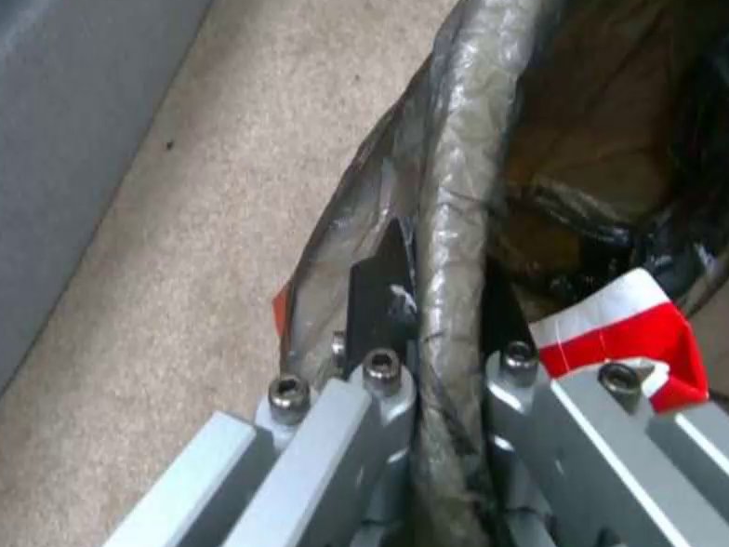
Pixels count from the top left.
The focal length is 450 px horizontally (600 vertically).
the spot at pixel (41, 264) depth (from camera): 427 mm.
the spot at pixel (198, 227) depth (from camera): 495 mm.
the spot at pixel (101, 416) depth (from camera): 418 mm.
